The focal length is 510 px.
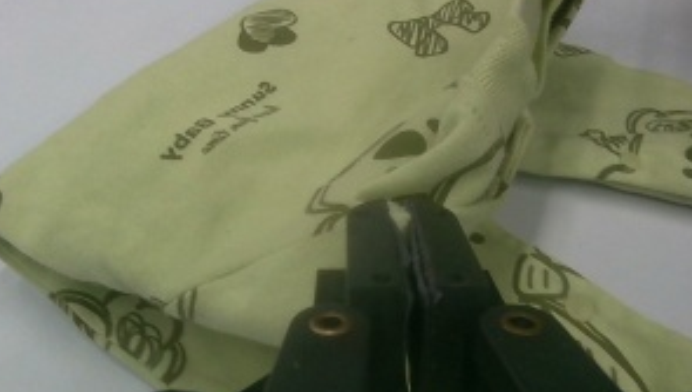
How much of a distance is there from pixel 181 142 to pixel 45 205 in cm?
4.5

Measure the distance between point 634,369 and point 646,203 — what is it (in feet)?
0.307

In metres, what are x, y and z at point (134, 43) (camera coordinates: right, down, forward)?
(-0.118, -0.085, 0.286)

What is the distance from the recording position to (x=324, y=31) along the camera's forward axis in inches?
8.75

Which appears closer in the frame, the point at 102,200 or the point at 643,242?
the point at 102,200

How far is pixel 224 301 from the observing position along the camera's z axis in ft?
0.377

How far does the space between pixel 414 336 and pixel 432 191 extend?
0.050 m

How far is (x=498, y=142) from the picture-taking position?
13.2cm

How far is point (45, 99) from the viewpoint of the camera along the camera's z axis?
25.2cm

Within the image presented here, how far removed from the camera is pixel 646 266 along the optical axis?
7.25 inches

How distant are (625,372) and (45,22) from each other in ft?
1.113

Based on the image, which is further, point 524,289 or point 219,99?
point 219,99

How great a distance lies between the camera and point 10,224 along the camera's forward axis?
0.497 ft

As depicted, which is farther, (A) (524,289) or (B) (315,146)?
(B) (315,146)

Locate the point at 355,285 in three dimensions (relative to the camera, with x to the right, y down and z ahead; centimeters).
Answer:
(0.1, 1.4, 7.8)

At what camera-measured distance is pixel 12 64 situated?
0.273m

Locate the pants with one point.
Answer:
(238, 151)

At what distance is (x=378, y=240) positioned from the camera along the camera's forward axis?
0.091 m
